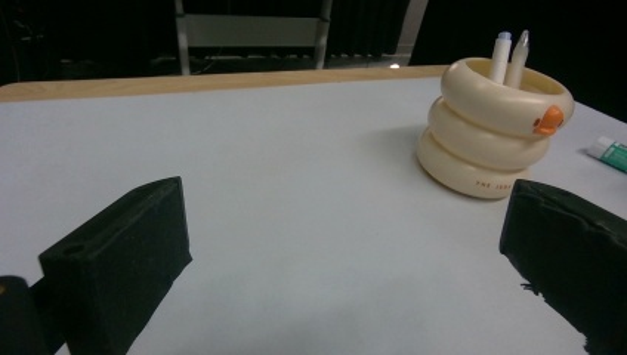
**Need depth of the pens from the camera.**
283 mm

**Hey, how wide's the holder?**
97 mm

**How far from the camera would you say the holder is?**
250 mm

